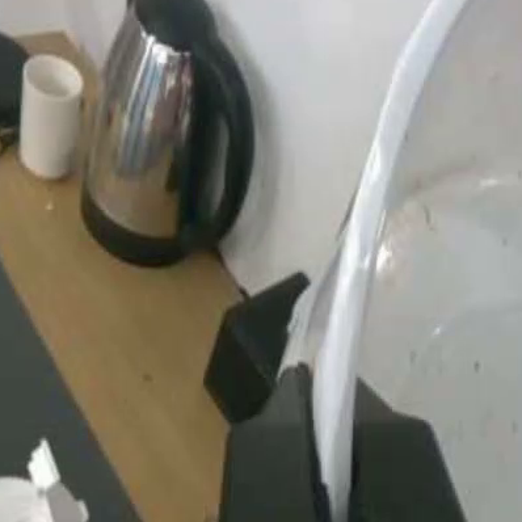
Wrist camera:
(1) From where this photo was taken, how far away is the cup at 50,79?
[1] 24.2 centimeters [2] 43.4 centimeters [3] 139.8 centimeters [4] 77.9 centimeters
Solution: [4]
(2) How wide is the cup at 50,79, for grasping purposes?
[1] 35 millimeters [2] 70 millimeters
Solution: [2]
